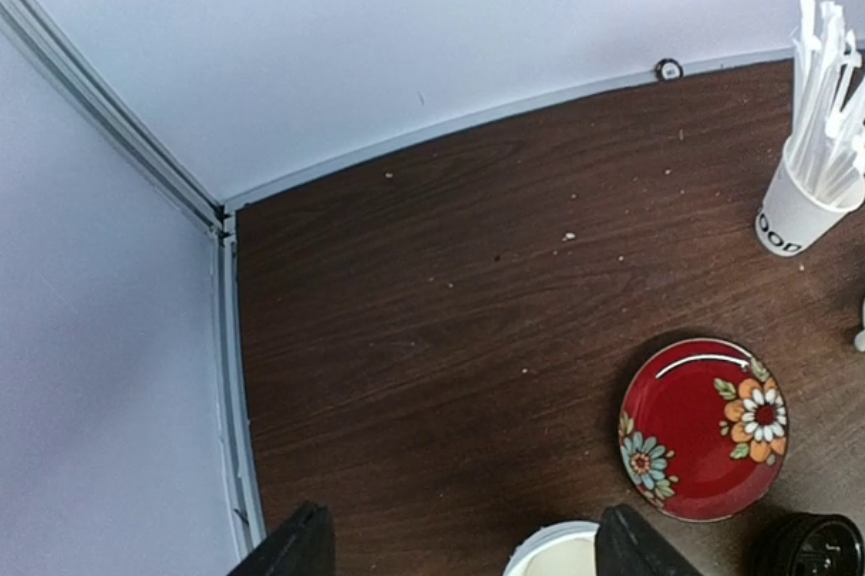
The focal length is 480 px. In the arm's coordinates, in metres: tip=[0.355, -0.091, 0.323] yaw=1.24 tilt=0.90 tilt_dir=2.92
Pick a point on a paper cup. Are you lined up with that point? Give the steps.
Paper cup: at (791, 219)
Spot straight below the gripper: (518, 512)
Error right in the picture ≈ 0.268 m
Error up in the picture ≈ 0.223 m
Picture right, in the arm's axes = (cos(yaw), sin(yaw)) = (cos(1.24), sin(1.24)) = (0.325, 0.946)
Picture up, in the arm's axes = (-sin(yaw), cos(yaw)) = (-0.946, 0.325)
Move = error right · picture right + error up · picture up = 0.268 · (0.325, 0.946) + 0.223 · (-0.946, 0.325) = (-0.124, 0.326) m
Target = tip + move = (0.355, -0.091) + (-0.124, 0.326) = (0.231, 0.235) m
Length of the move = √((-0.124)² + 0.326²) = 0.349 m
Lined up (within 0.02 m)? 0.349 ≥ 0.02, so no
